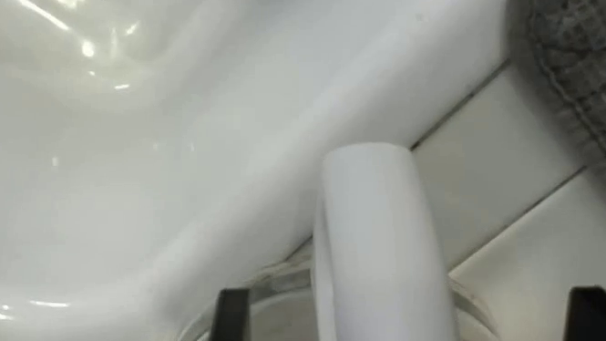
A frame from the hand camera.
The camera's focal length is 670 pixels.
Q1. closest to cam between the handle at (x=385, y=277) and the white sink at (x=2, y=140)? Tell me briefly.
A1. The handle sits closer.

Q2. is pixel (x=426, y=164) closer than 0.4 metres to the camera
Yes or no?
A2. yes

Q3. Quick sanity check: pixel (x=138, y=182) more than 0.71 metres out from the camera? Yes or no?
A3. no

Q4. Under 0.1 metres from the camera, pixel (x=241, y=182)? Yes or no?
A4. no

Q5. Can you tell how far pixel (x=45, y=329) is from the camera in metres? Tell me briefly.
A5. Roughly 0.280 metres from the viewpoint.

